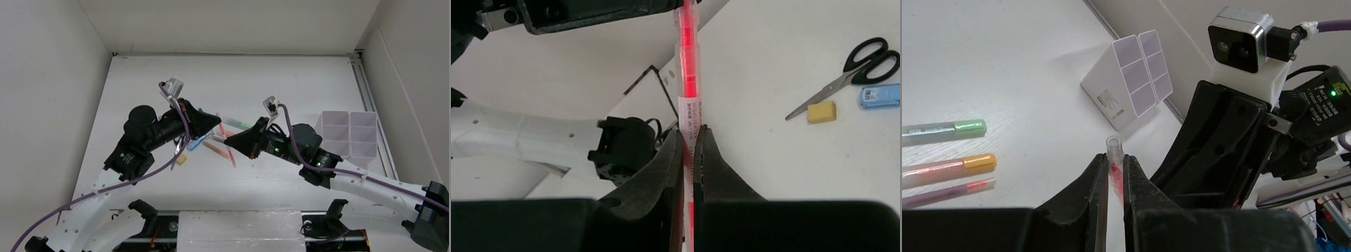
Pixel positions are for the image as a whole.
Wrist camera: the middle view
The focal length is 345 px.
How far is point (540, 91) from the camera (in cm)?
71.0
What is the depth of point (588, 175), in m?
0.448
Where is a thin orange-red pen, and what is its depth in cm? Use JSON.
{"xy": [686, 46], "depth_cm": 12.9}
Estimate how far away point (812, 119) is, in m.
0.422
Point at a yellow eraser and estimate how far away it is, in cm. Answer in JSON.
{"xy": [822, 112], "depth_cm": 41.7}
